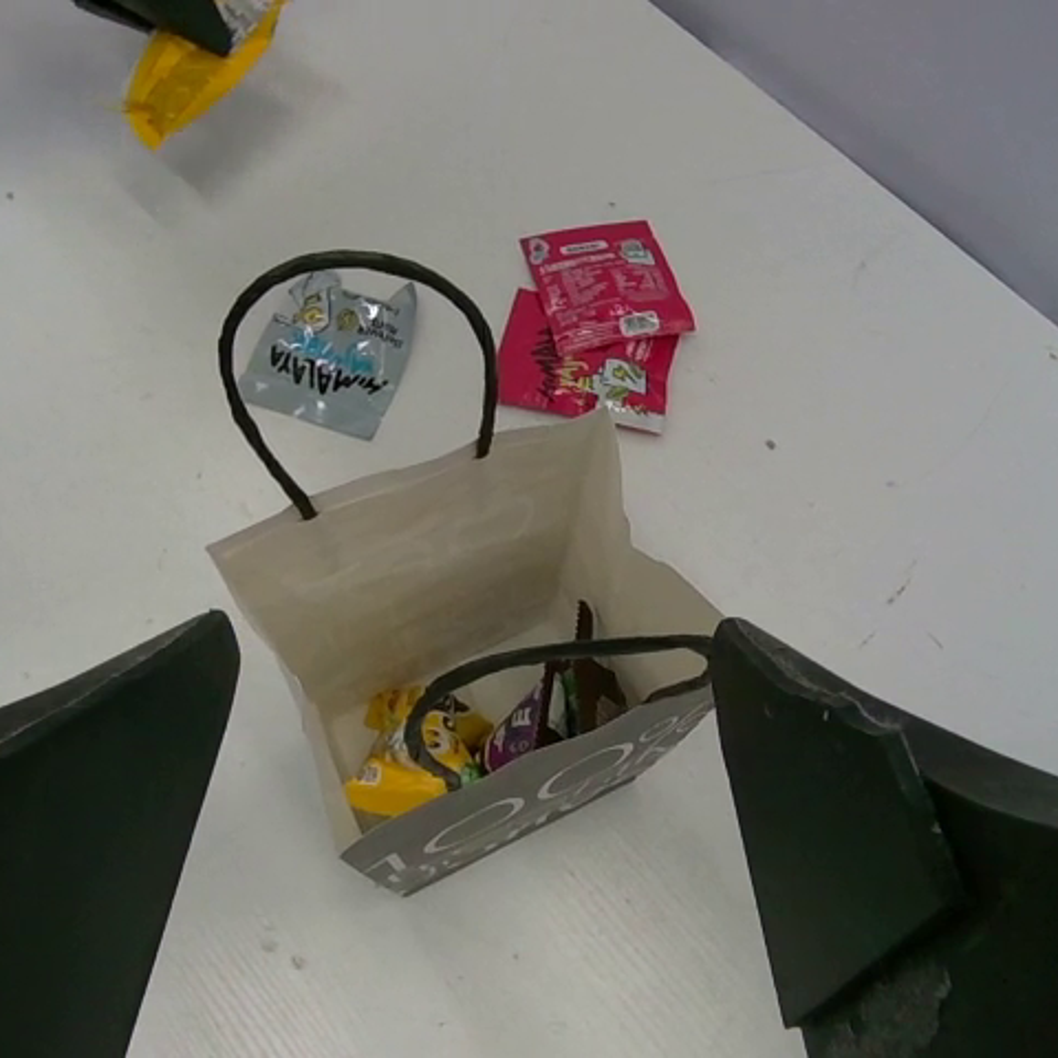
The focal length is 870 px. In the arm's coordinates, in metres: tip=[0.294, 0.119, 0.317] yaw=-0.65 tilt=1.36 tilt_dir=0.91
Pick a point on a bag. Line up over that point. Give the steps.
Bag: at (413, 571)
Where the gripper would land: (466, 855)
Gap right in the picture ~ -0.023 m
Gap up in the picture ~ 0.080 m
Picture right, in the arm's axes = (cos(yaw), sin(yaw)) = (cos(-0.65), sin(-0.65)) = (0.796, -0.605)
Picture up, in the arm's axes = (-sin(yaw), cos(yaw)) = (0.605, 0.796)
Move = gap right * picture right + gap up * picture up = -0.023 * (0.796, -0.605) + 0.080 * (0.605, 0.796) = (0.030, 0.078) m
Goal = tip + move = (0.294, 0.119) + (0.030, 0.078) = (0.324, 0.197) m
Distance to move = sqrt(0.030**2 + 0.078**2) = 0.084 m
Lined up before the move (within 0.02 m)? 0.084 >= 0.02, so no
